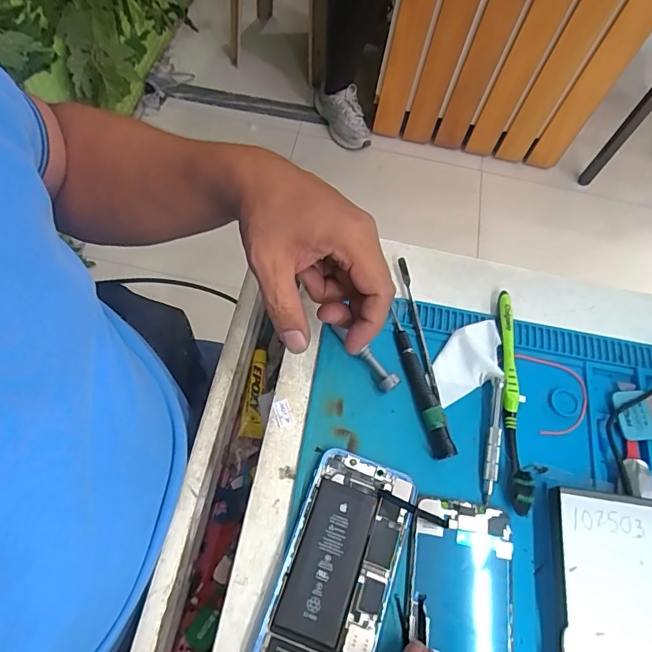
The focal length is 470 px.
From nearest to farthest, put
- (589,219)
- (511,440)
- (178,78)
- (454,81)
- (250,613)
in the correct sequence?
(250,613)
(511,440)
(454,81)
(589,219)
(178,78)

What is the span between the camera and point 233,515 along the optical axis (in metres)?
0.423

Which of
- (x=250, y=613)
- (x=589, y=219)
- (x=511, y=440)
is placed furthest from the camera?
(x=589, y=219)

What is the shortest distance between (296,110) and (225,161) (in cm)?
146.5

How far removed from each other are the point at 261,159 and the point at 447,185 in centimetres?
139.9

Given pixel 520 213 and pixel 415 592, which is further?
pixel 520 213

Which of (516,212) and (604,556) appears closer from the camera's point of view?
(604,556)

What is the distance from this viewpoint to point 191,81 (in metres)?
1.716

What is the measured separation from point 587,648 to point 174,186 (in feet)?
1.417

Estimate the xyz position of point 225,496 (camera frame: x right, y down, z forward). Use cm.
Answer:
(-9.2, 15.6, 42.9)

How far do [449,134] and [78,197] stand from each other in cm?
141.7

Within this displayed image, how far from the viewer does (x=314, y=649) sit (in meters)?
0.297

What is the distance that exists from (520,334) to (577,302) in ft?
0.237

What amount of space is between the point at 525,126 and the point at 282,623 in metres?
1.491

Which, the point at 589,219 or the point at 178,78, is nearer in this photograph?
the point at 589,219

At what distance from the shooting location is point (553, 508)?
346 millimetres

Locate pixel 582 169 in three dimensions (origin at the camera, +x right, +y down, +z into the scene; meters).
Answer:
(0.825, -0.502, 1.508)

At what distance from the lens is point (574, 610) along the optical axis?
1.038ft

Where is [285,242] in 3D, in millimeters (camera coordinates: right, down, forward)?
(-27, -55, 311)

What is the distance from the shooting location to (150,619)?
31.8 centimetres

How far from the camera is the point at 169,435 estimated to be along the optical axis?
13.87 inches

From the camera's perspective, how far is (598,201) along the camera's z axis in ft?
5.091

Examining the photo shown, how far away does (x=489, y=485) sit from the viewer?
0.352 meters
